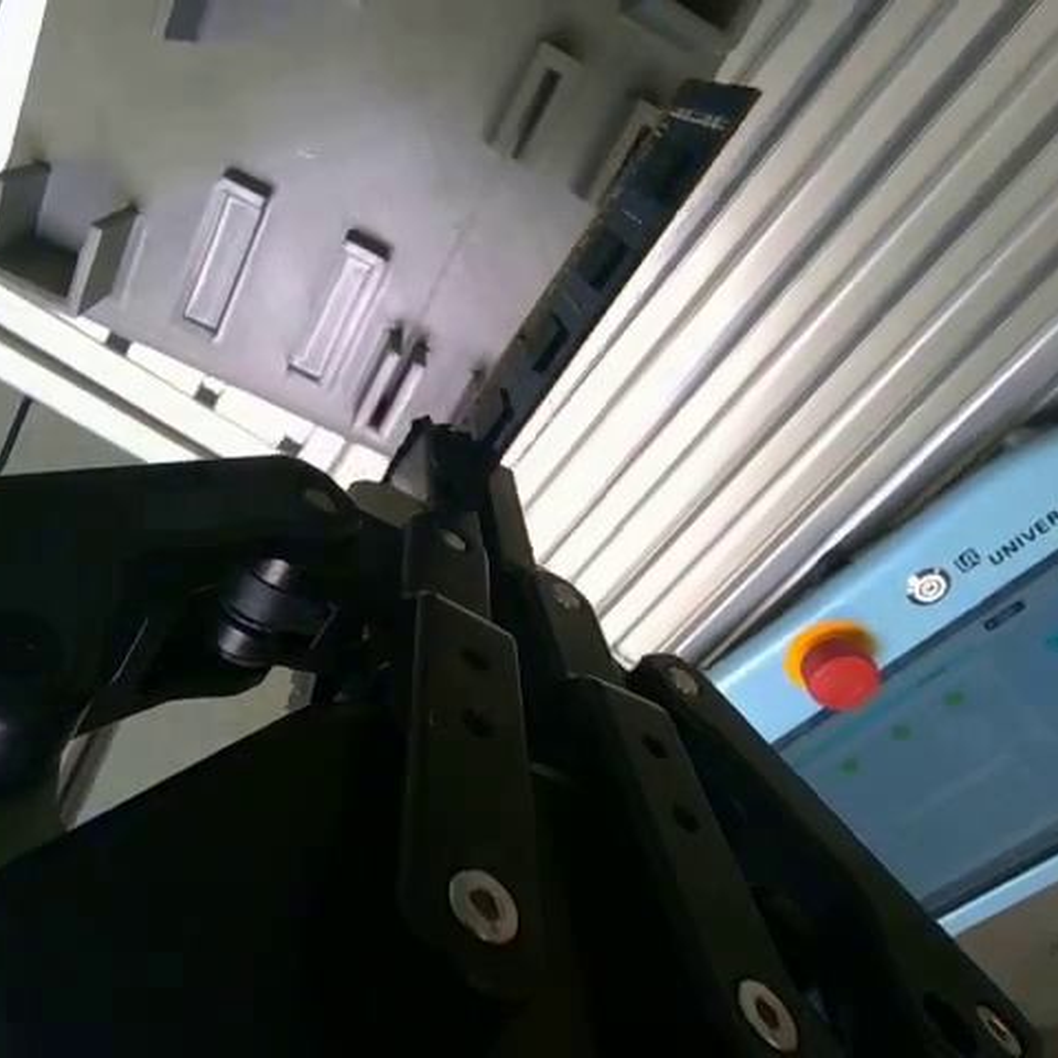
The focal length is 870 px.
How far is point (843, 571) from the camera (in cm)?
36.4
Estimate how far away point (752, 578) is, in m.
0.393
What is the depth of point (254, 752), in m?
0.077
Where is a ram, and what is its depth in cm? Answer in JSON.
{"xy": [607, 245], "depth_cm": 14.5}
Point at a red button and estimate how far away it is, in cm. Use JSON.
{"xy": [838, 668], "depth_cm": 35.4}
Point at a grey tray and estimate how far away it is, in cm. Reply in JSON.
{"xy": [278, 133], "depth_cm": 30.0}
